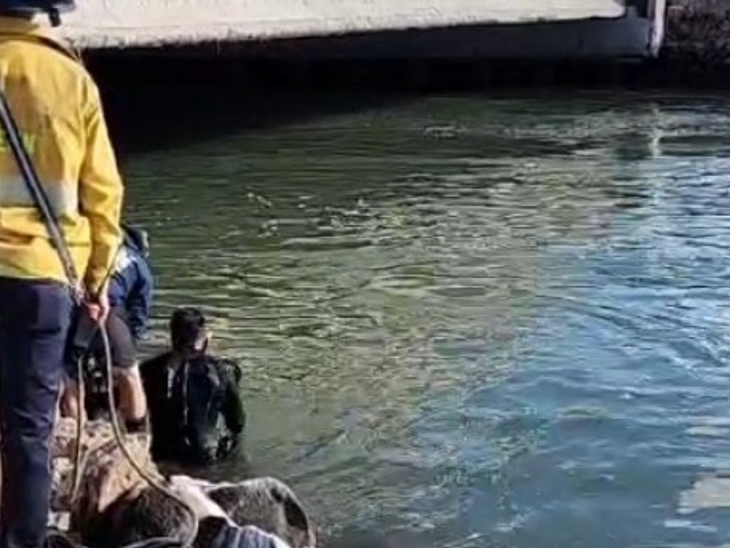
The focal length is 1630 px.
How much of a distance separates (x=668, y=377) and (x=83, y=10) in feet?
20.9

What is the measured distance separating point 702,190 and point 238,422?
11.9 m

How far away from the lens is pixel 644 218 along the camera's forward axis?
54.7 feet

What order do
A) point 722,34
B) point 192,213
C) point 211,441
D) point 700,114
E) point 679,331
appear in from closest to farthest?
point 211,441, point 679,331, point 192,213, point 700,114, point 722,34

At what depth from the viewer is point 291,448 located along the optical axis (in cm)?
826

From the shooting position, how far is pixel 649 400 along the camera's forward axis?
9395mm

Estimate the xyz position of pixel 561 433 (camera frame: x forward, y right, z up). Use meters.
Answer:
(8.67, 1.04, -0.85)

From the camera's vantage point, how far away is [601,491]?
775 cm

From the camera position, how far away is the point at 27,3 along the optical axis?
4.74 metres

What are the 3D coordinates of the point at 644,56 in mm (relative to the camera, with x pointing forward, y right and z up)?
(34293, 5774, 4487)

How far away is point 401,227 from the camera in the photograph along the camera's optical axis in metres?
15.8

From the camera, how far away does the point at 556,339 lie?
10876mm

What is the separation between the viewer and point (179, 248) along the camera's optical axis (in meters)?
14.3

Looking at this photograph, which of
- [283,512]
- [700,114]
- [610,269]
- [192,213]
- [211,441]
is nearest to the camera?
[283,512]

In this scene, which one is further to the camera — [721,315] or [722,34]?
[722,34]

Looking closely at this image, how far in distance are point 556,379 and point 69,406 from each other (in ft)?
11.7

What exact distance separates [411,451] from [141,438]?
5.19 ft

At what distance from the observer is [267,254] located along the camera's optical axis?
46.0ft

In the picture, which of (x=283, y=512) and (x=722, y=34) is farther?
(x=722, y=34)

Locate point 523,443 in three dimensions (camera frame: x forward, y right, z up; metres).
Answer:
(8.46, 0.82, -0.88)

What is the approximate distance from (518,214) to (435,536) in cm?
981

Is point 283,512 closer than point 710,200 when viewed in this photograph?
Yes

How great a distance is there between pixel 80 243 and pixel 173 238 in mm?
9832
